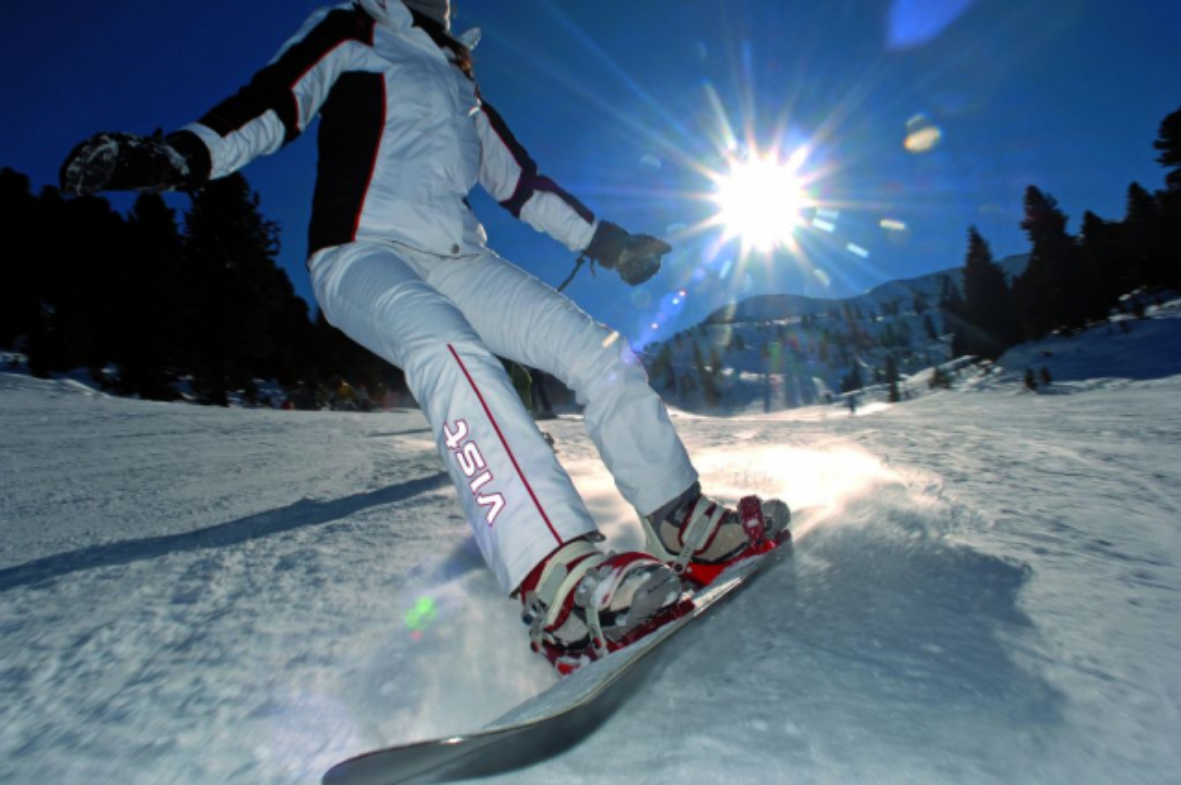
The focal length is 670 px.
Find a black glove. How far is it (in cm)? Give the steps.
Location: (136, 163)
Edges: (62, 169), (208, 158)
Apparent size = √((208 - 62)² + (169 - 158)²) = 146 px
Actual size ≈ 26.5 cm
Distance = focal length × actual size / apparent size = 670 × 26.5 / 146 = 121.6 cm
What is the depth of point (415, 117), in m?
1.46
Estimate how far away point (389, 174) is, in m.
1.39
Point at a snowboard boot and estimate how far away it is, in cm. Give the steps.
Location: (596, 602)
Edges: (522, 619), (680, 584)
Apparent size = √((680 - 522)² + (619 - 584)²) = 162 px
Actual size ≈ 23.6 cm
Distance = focal length × actual size / apparent size = 670 × 23.6 / 162 = 97.6 cm
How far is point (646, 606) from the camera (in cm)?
96.2
